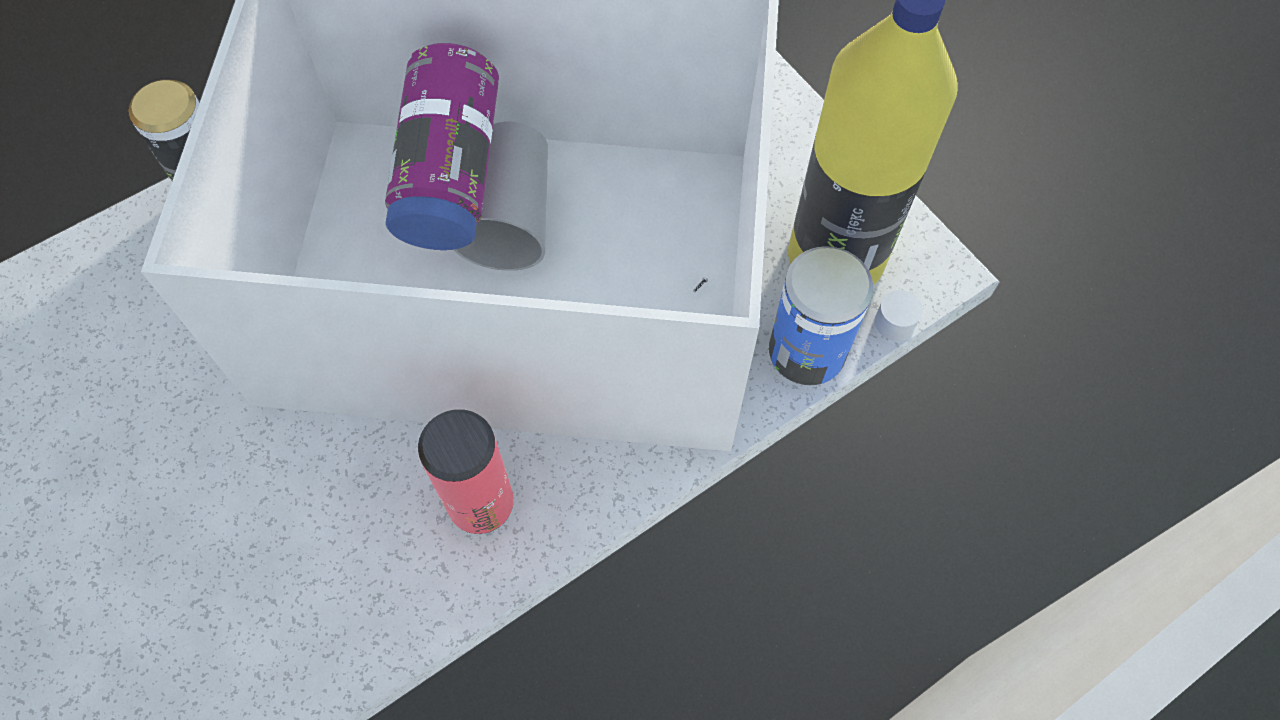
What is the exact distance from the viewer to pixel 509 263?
941mm

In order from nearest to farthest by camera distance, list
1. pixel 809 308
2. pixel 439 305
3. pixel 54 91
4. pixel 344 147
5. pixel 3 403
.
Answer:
1. pixel 439 305
2. pixel 809 308
3. pixel 3 403
4. pixel 344 147
5. pixel 54 91

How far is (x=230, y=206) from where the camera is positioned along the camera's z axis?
799 millimetres

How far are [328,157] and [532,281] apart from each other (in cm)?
23.6

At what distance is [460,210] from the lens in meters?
0.816

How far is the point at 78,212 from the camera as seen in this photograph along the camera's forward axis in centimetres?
182.7

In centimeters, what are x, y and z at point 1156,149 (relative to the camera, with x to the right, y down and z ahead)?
(91.6, -37.3, 189.4)

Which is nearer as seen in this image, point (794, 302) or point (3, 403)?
point (794, 302)

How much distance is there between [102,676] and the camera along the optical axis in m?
0.794

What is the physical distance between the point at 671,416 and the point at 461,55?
0.330 m

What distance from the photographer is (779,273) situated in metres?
0.946

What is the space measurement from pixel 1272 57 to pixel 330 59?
1.814 m

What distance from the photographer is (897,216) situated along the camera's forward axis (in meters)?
0.834

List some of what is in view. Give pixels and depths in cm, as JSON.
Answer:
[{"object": "bottle", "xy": [876, 136], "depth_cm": 73.5}, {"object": "can", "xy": [819, 314], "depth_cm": 79.1}]

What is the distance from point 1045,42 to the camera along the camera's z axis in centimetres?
199.9

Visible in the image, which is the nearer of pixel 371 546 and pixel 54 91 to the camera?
pixel 371 546

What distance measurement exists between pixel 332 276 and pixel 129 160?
115.8 centimetres

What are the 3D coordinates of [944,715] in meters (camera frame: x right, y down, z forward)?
(0.229, 0.268, 0.805)
